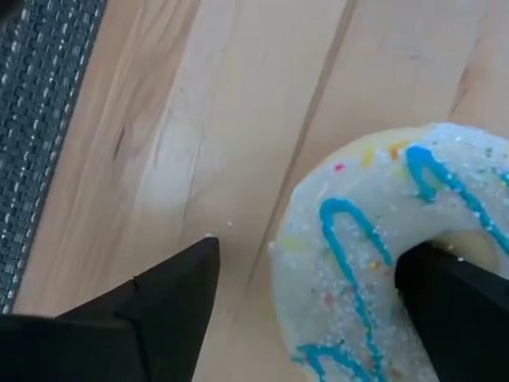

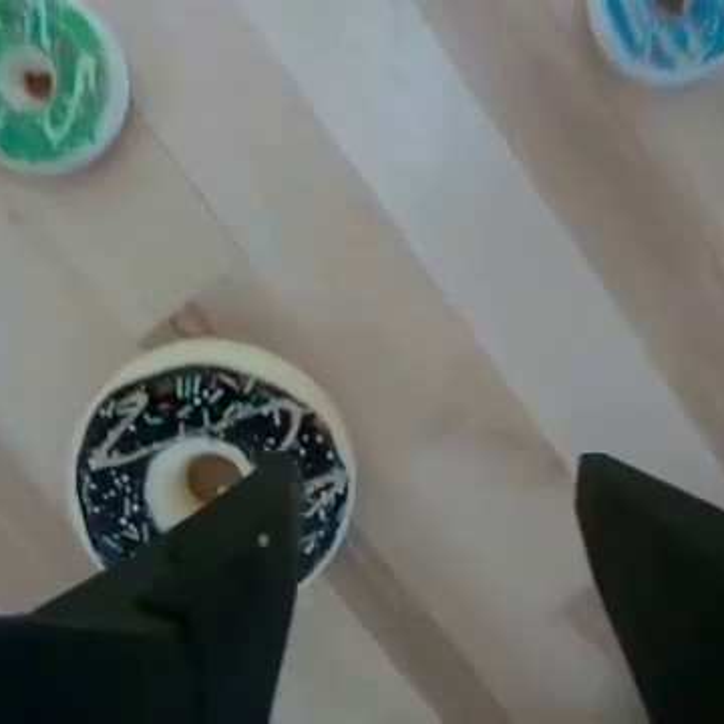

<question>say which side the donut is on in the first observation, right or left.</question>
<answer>right</answer>
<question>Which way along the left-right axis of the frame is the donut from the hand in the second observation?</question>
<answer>left</answer>
